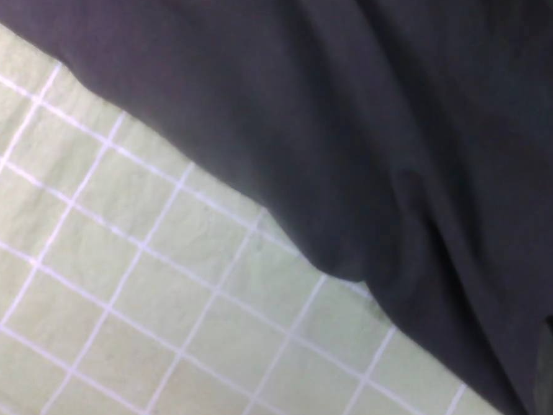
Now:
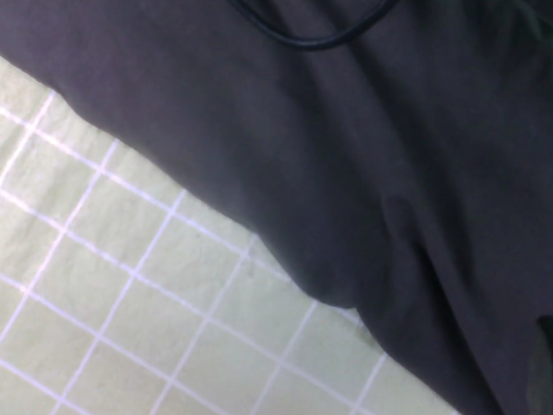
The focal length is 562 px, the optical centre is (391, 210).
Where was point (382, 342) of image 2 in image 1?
[391, 315]
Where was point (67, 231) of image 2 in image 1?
[75, 204]
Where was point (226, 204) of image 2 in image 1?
[234, 177]
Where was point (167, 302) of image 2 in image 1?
[176, 275]
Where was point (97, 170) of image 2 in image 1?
[104, 143]
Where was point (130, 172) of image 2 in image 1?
[137, 145]
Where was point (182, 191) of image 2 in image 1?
[190, 164]
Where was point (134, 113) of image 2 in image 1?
[140, 84]
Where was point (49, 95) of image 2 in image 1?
[55, 67]
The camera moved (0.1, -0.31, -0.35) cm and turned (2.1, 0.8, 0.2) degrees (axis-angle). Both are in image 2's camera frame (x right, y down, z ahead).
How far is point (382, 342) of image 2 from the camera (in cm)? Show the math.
In image 1: (391, 315)
Lens distortion: small
Without the rotation = (391, 315) rotated by (-2.1, -0.8, -0.2) degrees = (384, 336)
Shift in y = 336 - 342 = -6 px, too small to triangulate
Depth ≈ 27.8 cm
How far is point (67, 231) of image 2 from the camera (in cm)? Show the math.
In image 1: (75, 204)
Lens distortion: small
Without the rotation = (75, 204) rotated by (-2.1, -0.8, -0.2) degrees = (65, 226)
Shift in y = 226 - 231 = -5 px, too small to triangulate
Depth ≈ 31.8 cm
